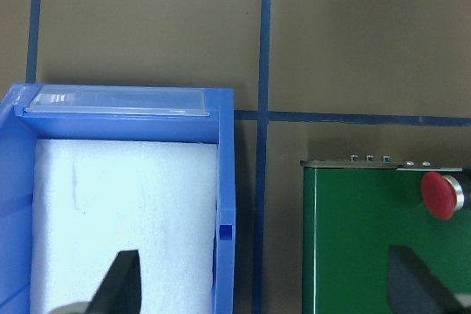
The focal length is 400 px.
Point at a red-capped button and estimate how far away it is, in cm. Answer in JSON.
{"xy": [439, 194], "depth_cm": 33.5}
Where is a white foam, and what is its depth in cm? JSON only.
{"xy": [109, 196], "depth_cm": 38.0}
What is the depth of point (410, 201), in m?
0.352
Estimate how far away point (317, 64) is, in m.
0.423
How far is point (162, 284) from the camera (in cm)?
37.8
